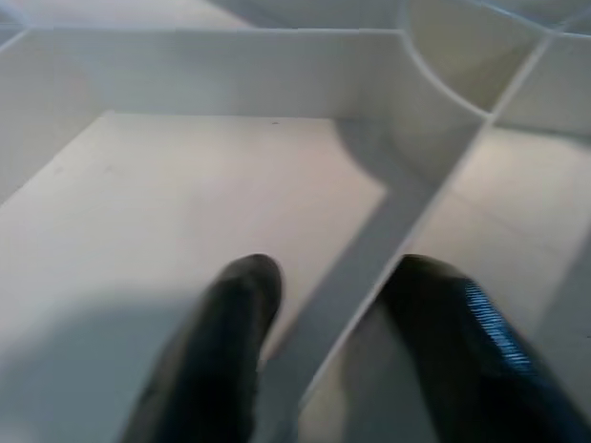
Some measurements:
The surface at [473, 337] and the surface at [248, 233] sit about 7.1 centimeters from each other.
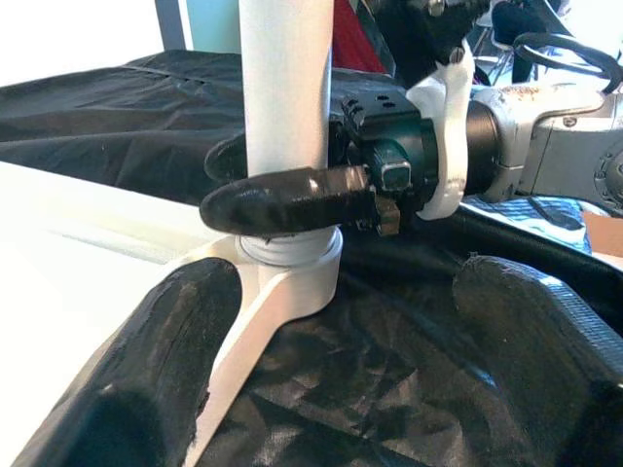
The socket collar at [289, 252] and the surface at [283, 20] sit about 9.5 centimeters from each other.
